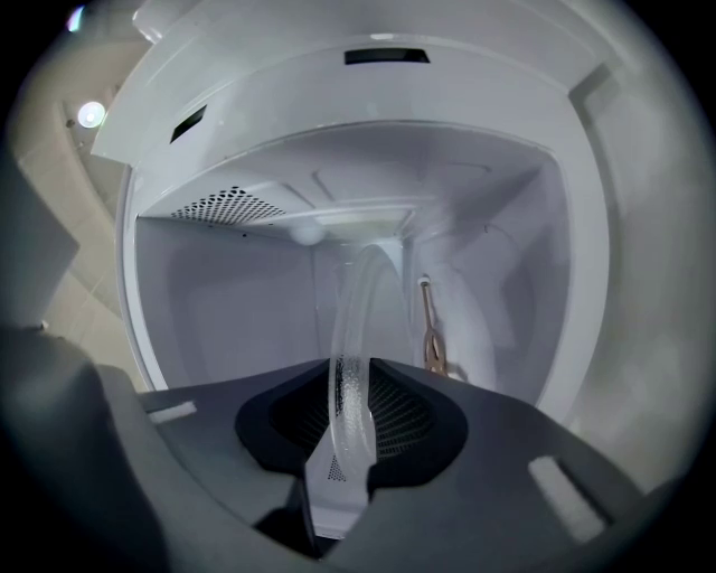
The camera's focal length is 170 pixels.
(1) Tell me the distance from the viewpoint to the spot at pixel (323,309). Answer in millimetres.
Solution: 296 millimetres
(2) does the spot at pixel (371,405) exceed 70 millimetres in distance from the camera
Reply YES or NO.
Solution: YES
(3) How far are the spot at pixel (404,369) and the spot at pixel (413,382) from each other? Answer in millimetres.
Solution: 13 millimetres
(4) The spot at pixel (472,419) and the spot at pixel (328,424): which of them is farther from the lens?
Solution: The spot at pixel (328,424)
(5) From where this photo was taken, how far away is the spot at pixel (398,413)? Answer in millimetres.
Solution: 73 millimetres
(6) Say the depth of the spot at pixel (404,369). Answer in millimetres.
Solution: 87 millimetres
